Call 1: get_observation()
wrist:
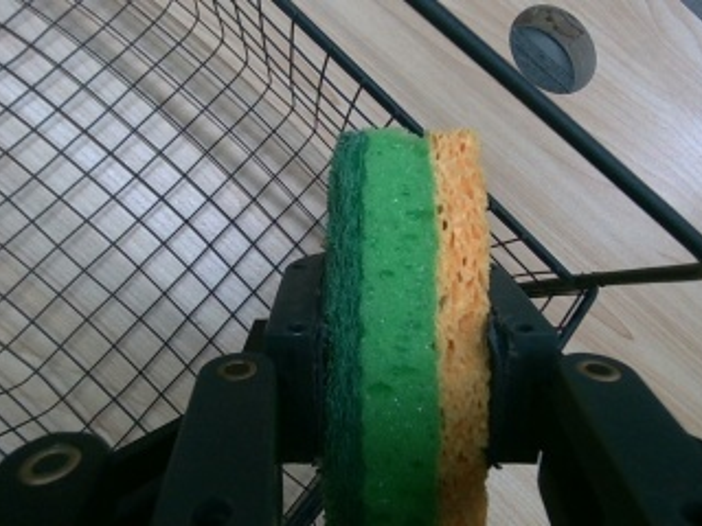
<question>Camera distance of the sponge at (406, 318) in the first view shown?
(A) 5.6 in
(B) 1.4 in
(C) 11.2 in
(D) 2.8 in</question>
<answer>D</answer>
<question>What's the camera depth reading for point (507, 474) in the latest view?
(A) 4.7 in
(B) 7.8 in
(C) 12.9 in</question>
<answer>B</answer>
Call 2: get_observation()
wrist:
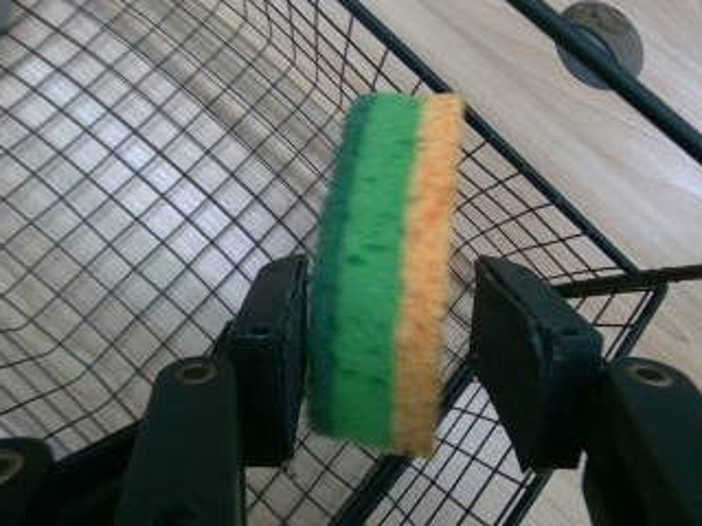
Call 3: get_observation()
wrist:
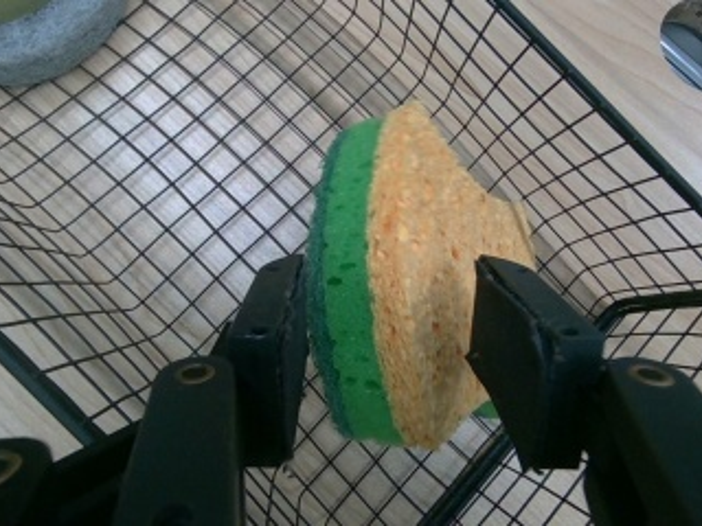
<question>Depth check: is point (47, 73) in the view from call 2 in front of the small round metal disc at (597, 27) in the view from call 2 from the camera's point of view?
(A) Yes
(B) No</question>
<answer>A</answer>
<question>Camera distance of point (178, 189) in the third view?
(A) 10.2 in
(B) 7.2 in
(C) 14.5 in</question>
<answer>B</answer>
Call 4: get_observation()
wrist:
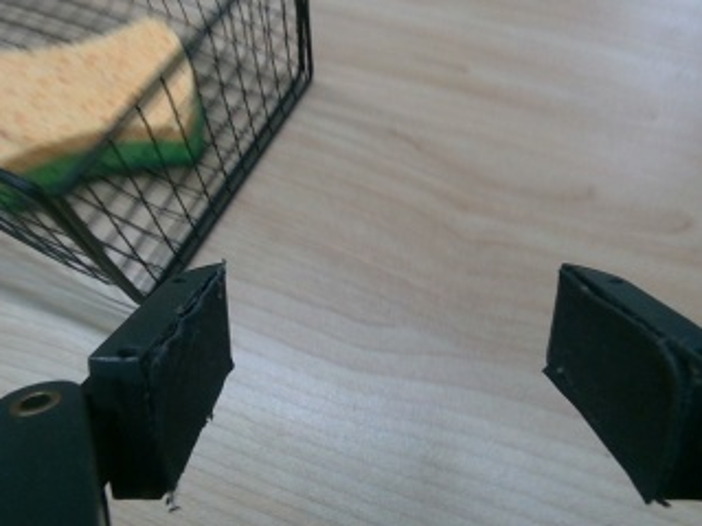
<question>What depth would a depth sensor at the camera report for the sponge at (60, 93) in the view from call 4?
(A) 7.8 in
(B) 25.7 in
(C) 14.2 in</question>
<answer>A</answer>
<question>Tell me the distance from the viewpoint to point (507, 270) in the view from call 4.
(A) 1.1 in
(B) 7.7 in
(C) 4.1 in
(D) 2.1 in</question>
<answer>B</answer>
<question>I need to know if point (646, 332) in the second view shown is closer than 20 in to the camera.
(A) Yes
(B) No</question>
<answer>A</answer>
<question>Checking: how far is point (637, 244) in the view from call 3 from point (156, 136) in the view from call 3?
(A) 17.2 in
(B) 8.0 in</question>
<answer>B</answer>
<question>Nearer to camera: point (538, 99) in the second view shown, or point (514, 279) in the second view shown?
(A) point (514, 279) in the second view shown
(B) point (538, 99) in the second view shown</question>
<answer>A</answer>
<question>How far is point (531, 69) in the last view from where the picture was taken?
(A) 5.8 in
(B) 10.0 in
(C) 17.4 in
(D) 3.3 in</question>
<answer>B</answer>
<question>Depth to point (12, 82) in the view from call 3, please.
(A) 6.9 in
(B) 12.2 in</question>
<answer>A</answer>
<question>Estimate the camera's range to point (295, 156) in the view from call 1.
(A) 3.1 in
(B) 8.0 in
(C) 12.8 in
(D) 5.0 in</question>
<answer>B</answer>
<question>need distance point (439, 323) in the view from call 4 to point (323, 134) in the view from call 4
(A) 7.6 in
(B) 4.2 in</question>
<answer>B</answer>
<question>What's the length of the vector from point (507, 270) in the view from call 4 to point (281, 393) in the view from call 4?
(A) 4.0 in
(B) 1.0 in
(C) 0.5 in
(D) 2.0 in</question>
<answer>A</answer>
